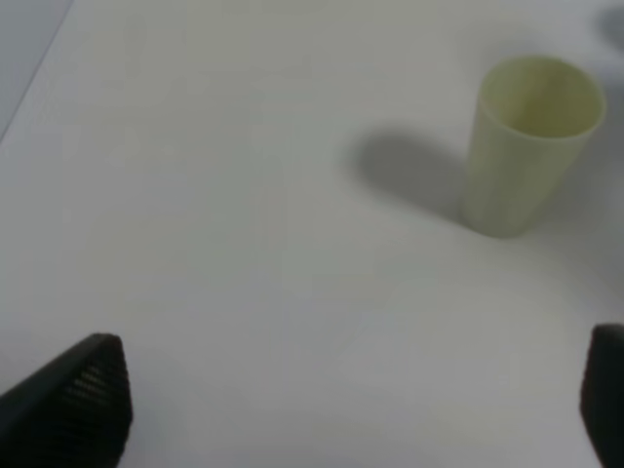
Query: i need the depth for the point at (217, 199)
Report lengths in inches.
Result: The estimated depth of the point at (217, 199) from the camera is 16.0 in.
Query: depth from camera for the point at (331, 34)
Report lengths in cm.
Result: In camera coordinates, the point at (331, 34) has a depth of 50.0 cm.
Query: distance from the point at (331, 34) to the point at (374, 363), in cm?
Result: Taking depth into account, the point at (331, 34) and the point at (374, 363) are 29.2 cm apart.
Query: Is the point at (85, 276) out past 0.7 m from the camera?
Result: No.
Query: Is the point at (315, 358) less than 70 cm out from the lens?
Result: Yes.
